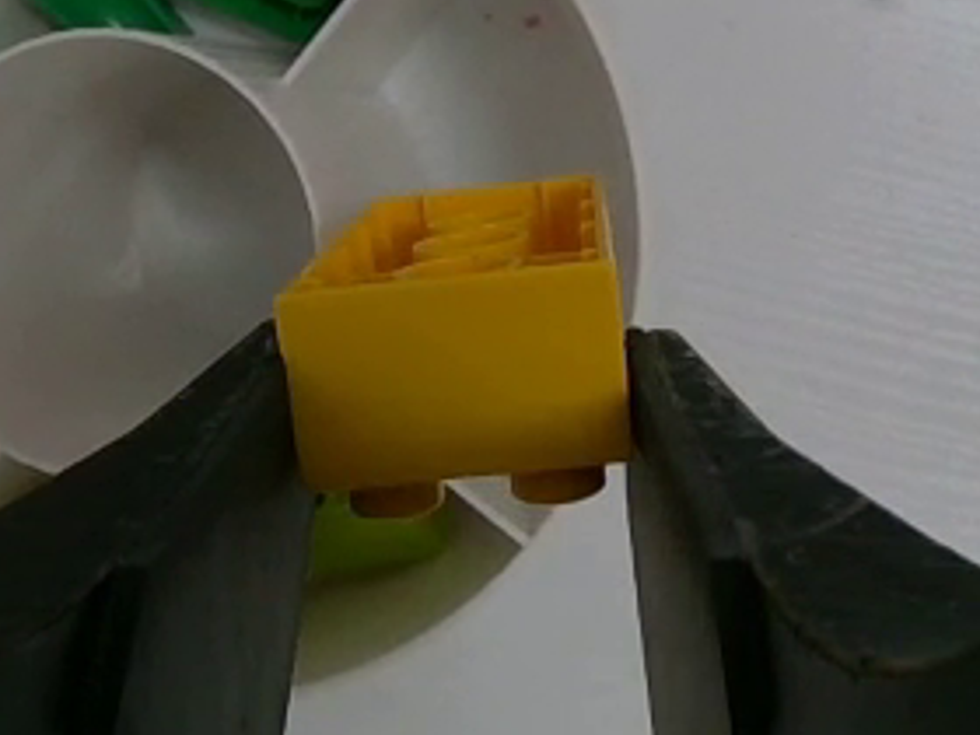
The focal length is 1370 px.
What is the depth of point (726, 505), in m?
0.09
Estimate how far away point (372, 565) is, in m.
0.24
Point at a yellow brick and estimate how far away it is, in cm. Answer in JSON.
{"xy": [453, 316], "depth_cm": 12.3}
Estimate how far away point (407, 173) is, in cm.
26.8
